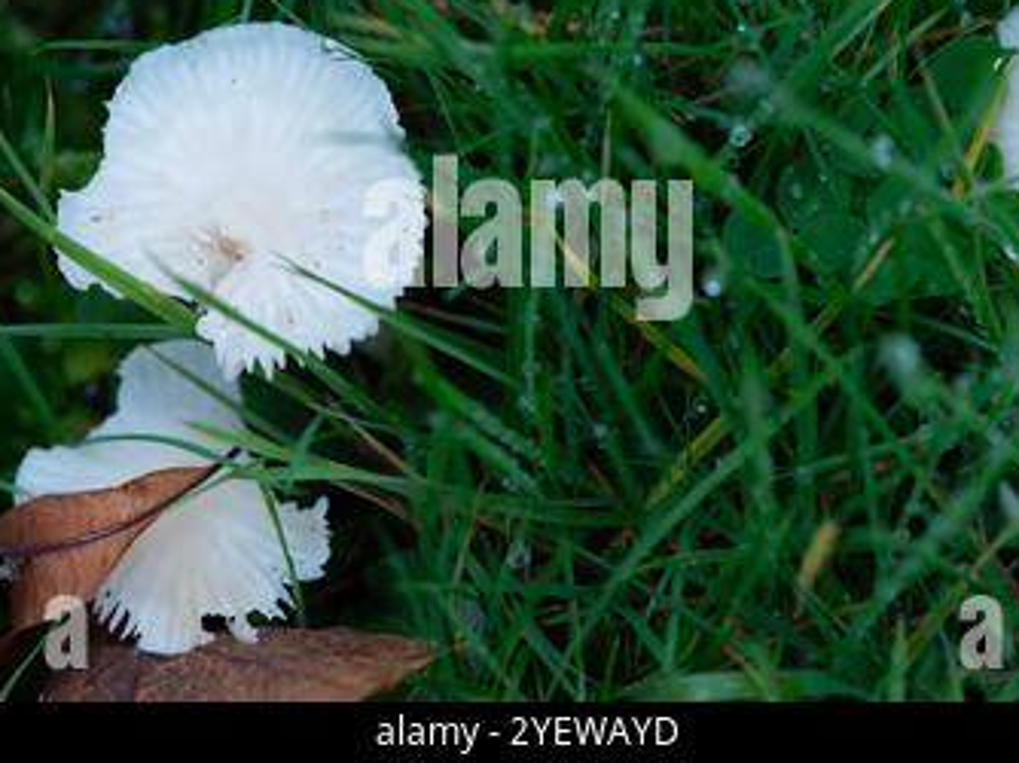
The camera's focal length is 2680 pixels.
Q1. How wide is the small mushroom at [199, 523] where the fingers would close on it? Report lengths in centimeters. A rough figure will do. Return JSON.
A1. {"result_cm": 3}

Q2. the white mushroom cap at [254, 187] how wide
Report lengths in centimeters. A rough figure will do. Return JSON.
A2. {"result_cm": 4}

